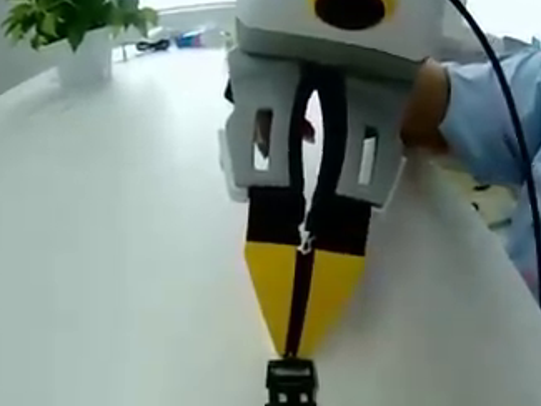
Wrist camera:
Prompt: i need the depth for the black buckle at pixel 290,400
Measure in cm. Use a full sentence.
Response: From where the picture was taken, the black buckle at pixel 290,400 is about 12.8 cm away.

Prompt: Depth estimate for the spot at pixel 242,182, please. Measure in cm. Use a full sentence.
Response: The spot at pixel 242,182 has a depth from the camera of 14.9 cm.

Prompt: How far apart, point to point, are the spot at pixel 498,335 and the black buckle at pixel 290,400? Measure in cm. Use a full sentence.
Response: The estimated distance from the black buckle at pixel 290,400 to the spot at pixel 498,335 is 12.8 cm.

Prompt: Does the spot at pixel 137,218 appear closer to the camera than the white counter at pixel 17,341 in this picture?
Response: No

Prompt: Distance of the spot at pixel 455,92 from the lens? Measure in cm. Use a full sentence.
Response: The camera sees the spot at pixel 455,92 at a depth of 29.2 cm.

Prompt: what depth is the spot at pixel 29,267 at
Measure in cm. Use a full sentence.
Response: The distance between the lens and the spot at pixel 29,267 is 21.1 cm.

